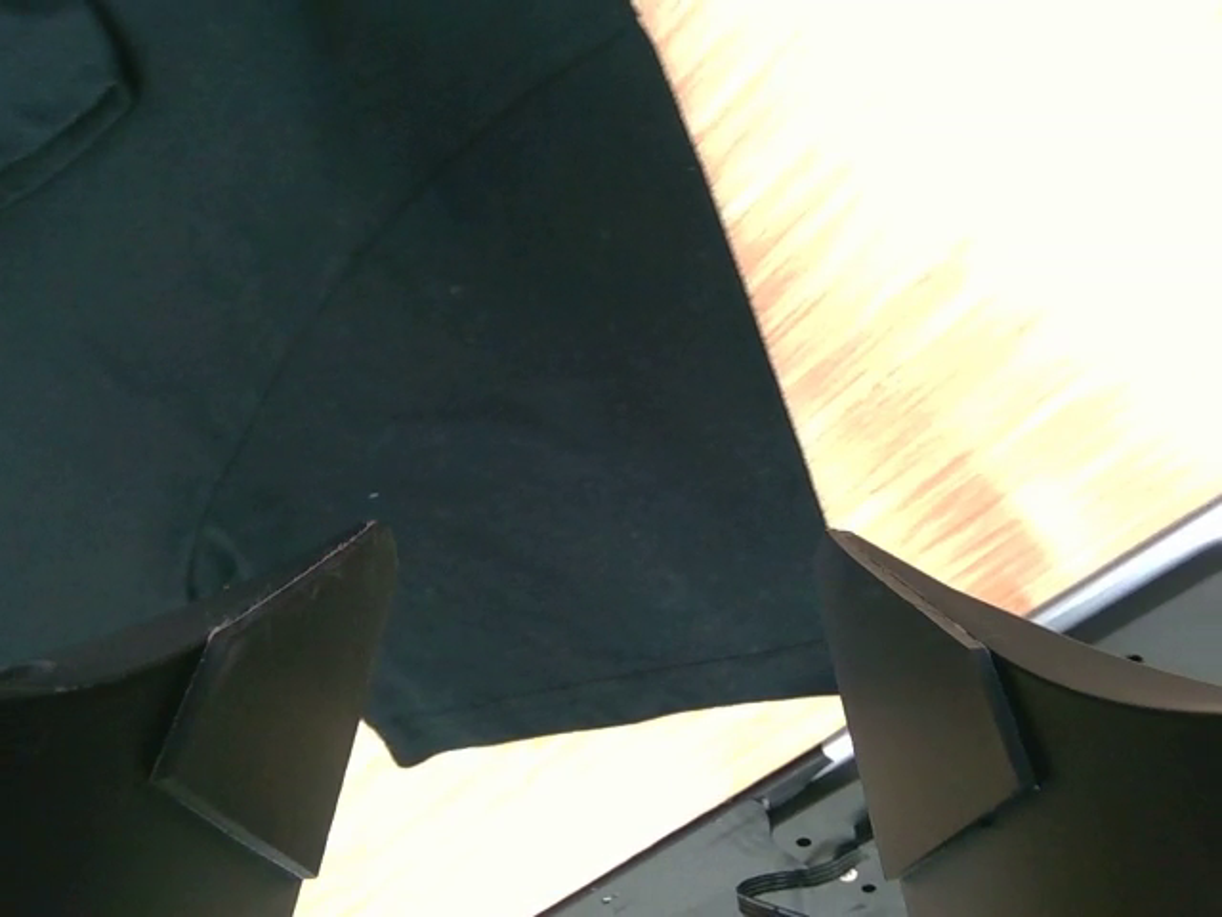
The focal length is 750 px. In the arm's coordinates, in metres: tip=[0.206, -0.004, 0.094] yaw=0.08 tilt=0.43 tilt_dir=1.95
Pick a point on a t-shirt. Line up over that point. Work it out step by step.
T-shirt: at (350, 262)
Going straight down, the gripper lands at: (642, 392)
Offset right in the image ≈ -0.085 m
Offset up in the image ≈ 0.036 m
Image right, in the arm's axes = (cos(yaw), sin(yaw)) = (cos(0.08), sin(0.08)) = (0.997, 0.080)
Image up, in the arm's axes = (-sin(yaw), cos(yaw)) = (-0.080, 0.997)
Move = offset right × image right + offset up × image up = -0.085 × (0.997, 0.080) + 0.036 × (-0.080, 0.997) = (-0.088, 0.029) m
New position = tip + move = (0.206, -0.004) + (-0.088, 0.029) = (0.118, 0.025) m
Length of the move = √((-0.088)² + 0.029²) = 0.093 m
Lined up before moving (within 0.02 m)? 0.093 ≥ 0.02, so no
